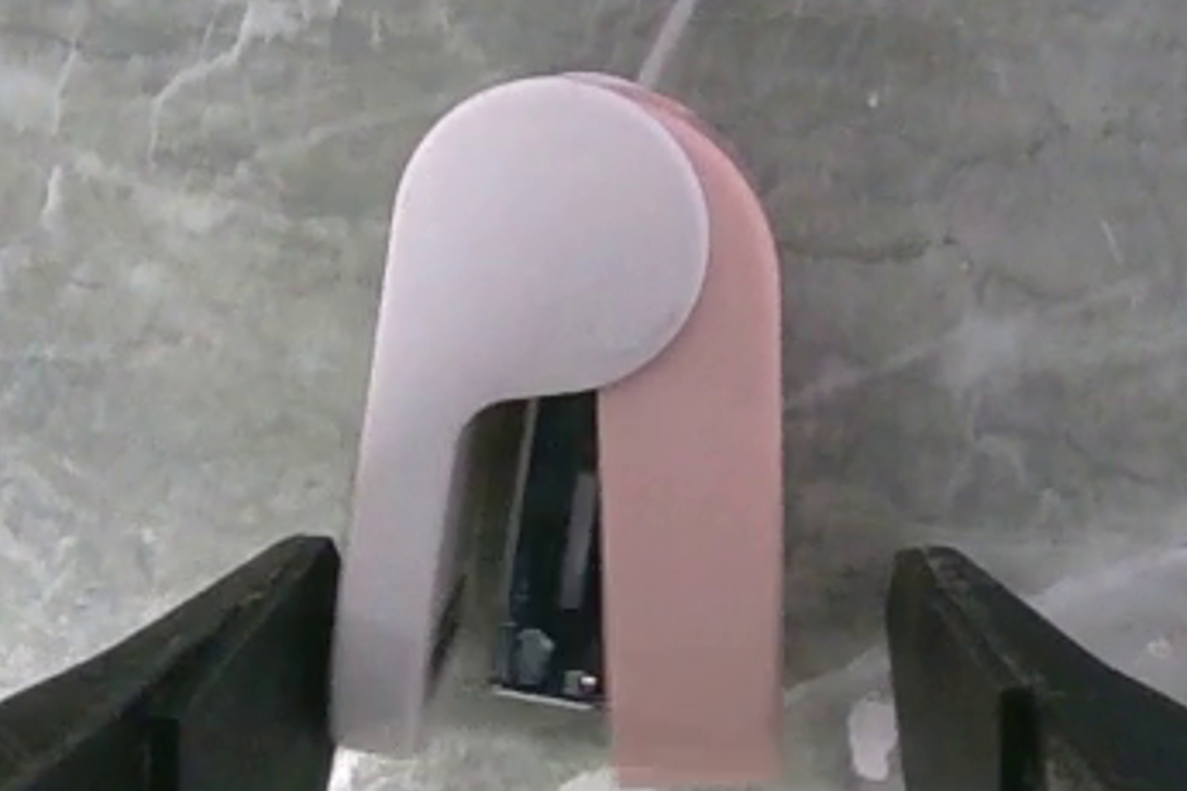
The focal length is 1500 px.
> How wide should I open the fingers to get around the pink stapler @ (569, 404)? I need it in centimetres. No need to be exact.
Around 4 centimetres
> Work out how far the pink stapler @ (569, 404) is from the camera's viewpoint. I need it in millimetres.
Around 136 millimetres
